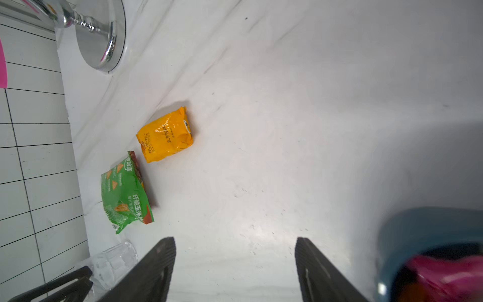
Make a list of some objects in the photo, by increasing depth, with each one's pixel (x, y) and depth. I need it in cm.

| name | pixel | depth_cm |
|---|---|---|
| orange snack packet | [170, 134] | 25.4 |
| green snack bag | [125, 200] | 30.8 |
| chrome metal stand | [100, 27] | 32.4 |

